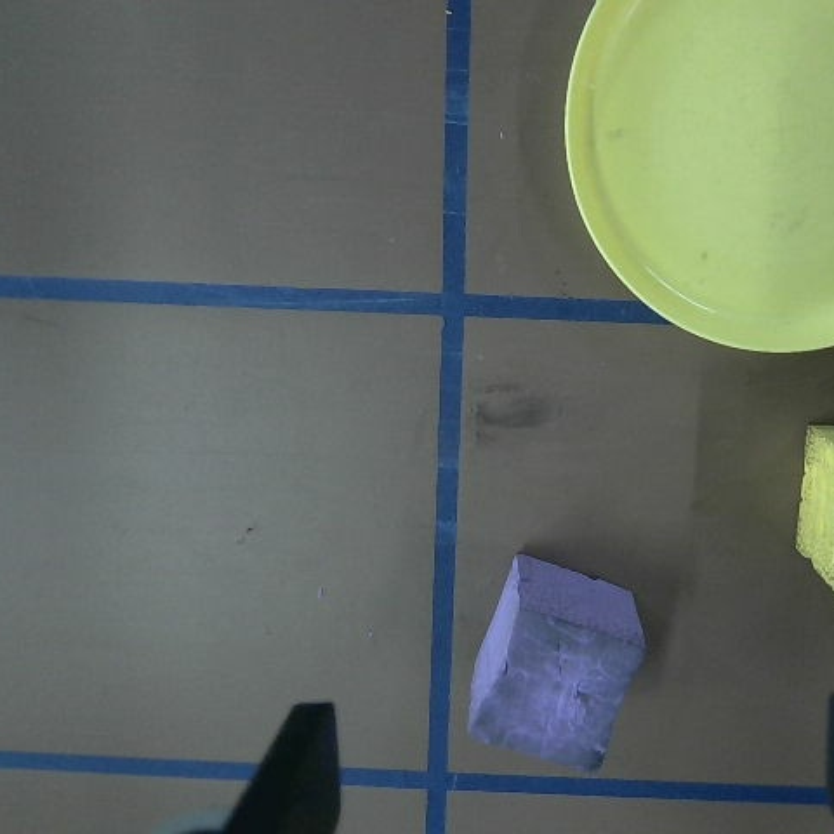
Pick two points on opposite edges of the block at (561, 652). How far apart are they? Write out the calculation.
Actual size ≈ 8.1 cm
Edges: (524, 752), (590, 578)
Size in the image = sqrt((590 - 524)^2 + (752 - 578)^2) = 186 px
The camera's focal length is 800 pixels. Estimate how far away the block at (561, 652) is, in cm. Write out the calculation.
Depth = focal length * actual size / size in the image = 800 * 8.1 / 186 = 34.8 cm
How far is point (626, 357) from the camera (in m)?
0.362
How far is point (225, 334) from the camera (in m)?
0.361
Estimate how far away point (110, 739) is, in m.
0.404
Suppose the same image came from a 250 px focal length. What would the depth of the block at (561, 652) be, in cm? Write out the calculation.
Depth = focal length * actual size / size in the image = 250 * 8.1 / 186 = 10.9 cm
